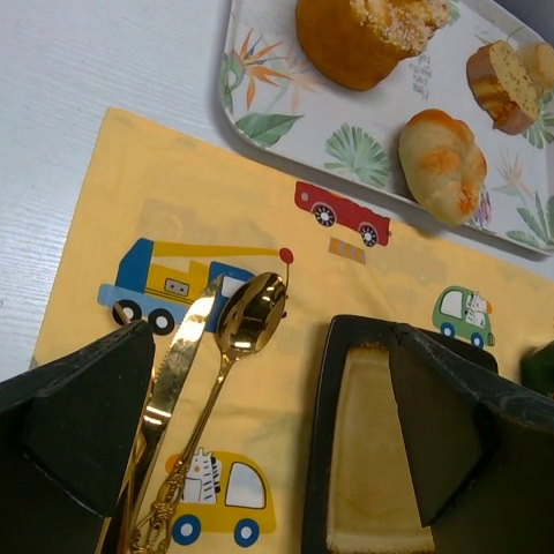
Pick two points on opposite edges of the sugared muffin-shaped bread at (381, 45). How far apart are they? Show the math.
Actual size ~ 10.5 cm
Edge pixels: (300, 45), (426, 45)
Size in the image = 426 - 300 = 126 px
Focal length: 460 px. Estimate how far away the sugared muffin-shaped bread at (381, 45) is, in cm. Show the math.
Depth = focal length * actual size / size in the image = 460 * 10.5 / 126 = 38.3 cm
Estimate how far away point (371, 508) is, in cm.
34.6
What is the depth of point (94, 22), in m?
0.32
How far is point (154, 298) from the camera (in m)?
0.30
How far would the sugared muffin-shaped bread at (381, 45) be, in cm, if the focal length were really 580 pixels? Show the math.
Depth = focal length * actual size / size in the image = 580 * 10.5 / 126 = 48.3 cm
